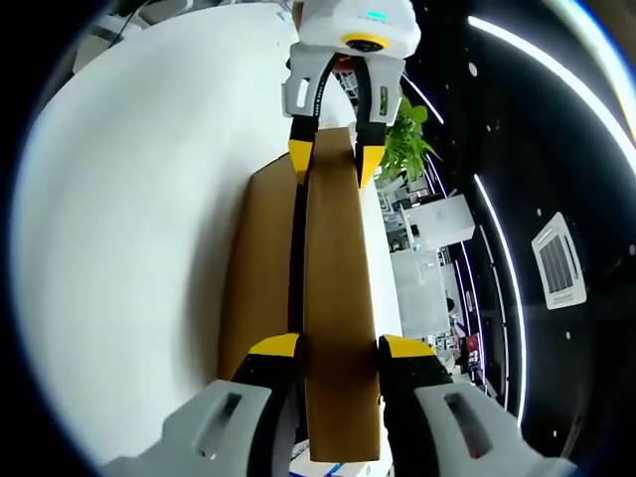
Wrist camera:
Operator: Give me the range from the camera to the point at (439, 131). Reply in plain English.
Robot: Around 14 ft.
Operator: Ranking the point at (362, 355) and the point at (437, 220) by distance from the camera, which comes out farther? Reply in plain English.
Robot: The point at (437, 220) is deeper.
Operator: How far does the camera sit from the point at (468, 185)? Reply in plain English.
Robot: I'd say 13 ft.
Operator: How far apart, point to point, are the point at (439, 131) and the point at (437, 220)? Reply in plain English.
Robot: 8 ft or so.
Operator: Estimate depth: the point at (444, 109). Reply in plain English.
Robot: Depth: 11 ft.
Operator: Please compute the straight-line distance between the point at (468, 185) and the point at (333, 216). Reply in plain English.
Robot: Best guess: 17 ft.
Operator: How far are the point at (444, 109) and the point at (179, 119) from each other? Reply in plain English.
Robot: About 17 ft.
